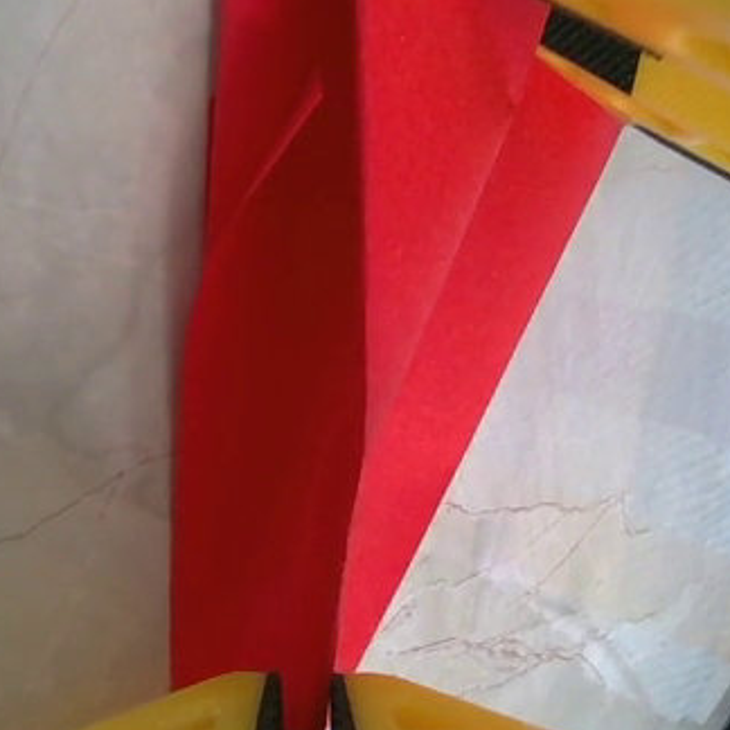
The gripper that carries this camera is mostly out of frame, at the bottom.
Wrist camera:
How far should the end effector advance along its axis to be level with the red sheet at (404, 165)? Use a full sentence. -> Moving straight along its axis, the tool tip reaches the level of the red sheet at (404, 165) after 0.9 inches.
